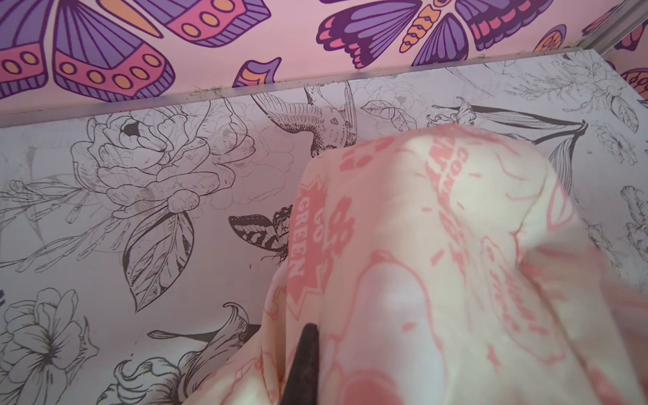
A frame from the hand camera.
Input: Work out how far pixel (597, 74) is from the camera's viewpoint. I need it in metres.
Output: Maybe 0.397 m.
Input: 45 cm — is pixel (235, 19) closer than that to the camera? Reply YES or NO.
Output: YES
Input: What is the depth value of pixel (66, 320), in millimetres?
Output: Roughly 157 mm from the viewpoint.
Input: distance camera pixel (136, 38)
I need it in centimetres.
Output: The camera is 20.8 cm from pixel (136, 38).
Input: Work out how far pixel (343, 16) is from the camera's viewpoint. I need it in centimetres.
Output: Roughly 25.6 cm from the viewpoint.
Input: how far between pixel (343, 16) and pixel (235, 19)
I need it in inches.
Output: roughly 4.2 in
